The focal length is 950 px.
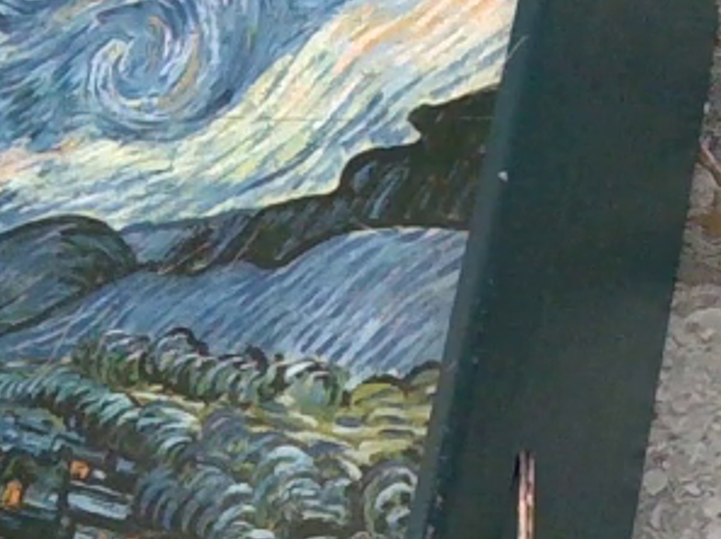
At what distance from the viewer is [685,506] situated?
0.475ft

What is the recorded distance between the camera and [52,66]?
0.133 meters

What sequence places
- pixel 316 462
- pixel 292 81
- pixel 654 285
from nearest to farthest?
pixel 316 462
pixel 292 81
pixel 654 285

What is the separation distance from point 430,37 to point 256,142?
0.077 ft

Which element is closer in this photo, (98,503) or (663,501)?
(98,503)

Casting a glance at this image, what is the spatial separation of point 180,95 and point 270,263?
0.028 m

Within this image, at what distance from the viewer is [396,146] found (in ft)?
0.326

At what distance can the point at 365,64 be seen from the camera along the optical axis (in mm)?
105

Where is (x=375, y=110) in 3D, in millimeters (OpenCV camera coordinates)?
(2, -17, 102)

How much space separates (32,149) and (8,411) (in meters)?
0.035

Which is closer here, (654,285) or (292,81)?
(292,81)

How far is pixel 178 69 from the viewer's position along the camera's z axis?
12.0 centimetres

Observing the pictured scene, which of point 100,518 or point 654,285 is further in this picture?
point 654,285

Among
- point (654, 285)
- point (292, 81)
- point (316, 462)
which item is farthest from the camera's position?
point (654, 285)

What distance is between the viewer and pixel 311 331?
0.094 metres

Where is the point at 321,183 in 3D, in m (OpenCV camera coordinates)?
(-0.004, -0.009, 0.104)

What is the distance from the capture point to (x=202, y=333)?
101mm

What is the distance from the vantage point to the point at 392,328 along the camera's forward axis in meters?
0.090

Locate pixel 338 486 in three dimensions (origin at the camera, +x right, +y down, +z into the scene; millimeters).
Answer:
(-2, 20, 88)

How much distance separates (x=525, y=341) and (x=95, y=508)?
0.047 m

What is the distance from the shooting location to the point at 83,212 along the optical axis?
0.397ft

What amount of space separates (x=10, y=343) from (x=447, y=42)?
0.063 m
